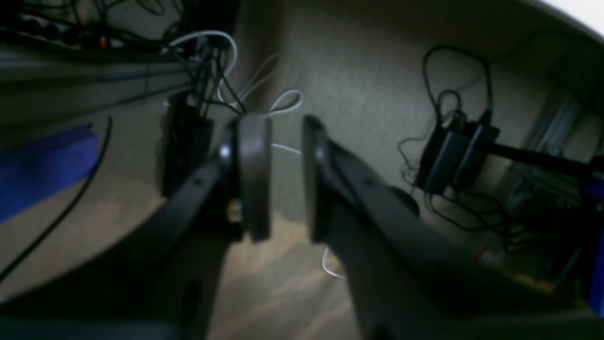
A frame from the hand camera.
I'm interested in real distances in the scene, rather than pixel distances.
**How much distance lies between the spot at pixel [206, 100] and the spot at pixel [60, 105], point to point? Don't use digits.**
twenty-three inches

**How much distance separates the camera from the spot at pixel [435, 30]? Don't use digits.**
thirty-two inches

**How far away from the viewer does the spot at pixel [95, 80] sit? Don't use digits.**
eleven inches

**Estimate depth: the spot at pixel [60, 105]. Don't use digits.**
nine inches

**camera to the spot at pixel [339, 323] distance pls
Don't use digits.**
forty-five inches

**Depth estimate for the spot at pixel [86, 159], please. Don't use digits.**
ten inches

